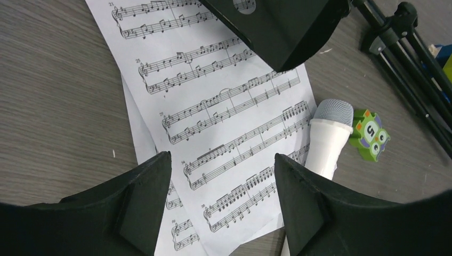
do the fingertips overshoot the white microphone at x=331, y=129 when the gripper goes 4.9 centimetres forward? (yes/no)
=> No
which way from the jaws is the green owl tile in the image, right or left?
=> Right
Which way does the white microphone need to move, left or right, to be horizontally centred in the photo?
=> Left
